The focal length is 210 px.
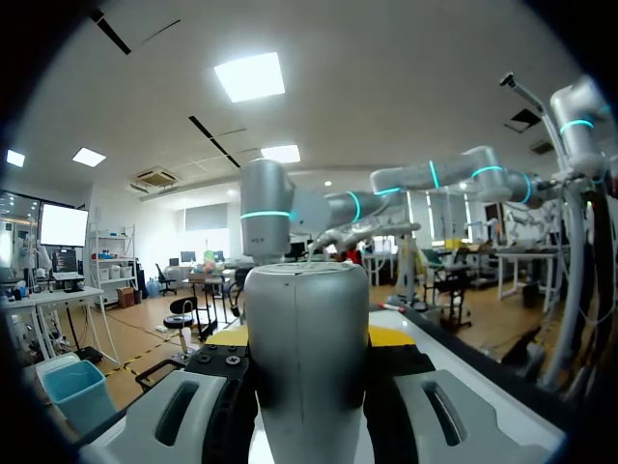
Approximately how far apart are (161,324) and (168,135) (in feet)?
8.836

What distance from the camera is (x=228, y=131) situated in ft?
7.679

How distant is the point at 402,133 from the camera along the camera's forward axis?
8.630ft

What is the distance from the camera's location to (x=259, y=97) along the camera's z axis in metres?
1.700

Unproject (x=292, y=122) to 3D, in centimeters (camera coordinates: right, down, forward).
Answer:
(-28.4, -152.7, 235.4)

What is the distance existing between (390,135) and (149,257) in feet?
19.437

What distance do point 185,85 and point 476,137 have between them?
4123mm

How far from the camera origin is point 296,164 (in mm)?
3800

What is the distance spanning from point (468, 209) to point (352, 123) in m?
3.769

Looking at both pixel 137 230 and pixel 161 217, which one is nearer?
pixel 137 230

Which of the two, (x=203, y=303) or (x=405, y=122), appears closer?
(x=405, y=122)

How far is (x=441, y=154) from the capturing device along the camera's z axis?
319.3 cm

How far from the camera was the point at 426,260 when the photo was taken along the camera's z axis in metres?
2.346

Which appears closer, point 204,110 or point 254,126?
point 204,110

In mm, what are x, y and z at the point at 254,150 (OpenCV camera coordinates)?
(-967, -1447, 3015)

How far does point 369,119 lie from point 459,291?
245.5 centimetres

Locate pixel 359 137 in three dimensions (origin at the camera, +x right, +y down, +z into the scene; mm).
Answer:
(712, -1575, 2848)

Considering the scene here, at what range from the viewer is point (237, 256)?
4.852 metres

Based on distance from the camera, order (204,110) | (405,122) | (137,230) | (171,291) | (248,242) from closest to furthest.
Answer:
1. (248,242)
2. (204,110)
3. (405,122)
4. (137,230)
5. (171,291)

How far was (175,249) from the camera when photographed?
481.1 cm

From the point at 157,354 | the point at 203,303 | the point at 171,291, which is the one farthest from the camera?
the point at 171,291

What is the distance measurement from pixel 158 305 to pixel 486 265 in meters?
7.057

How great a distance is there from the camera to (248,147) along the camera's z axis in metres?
2.892
